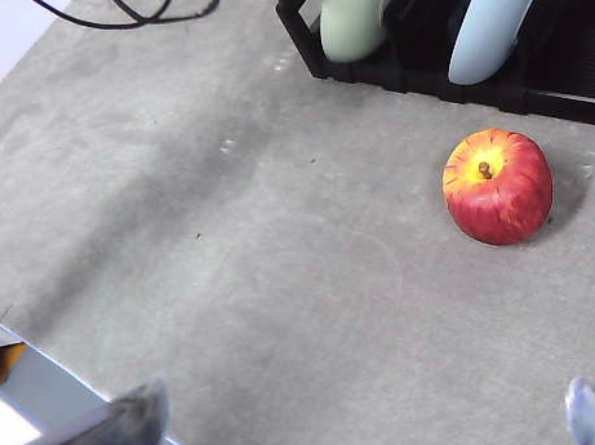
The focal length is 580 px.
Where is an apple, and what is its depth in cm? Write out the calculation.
Location: (496, 174)
Opposite edges: (497, 129), (497, 244)
Span in pixels = 244 - 129 = 115 px
Physical span: about 7.4 cm
Depth = focal length * physical span / span in pixels = 580 * 7.4 / 115 = 37.3 cm
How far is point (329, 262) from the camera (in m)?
0.453
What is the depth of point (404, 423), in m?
0.372
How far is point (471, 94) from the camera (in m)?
0.469
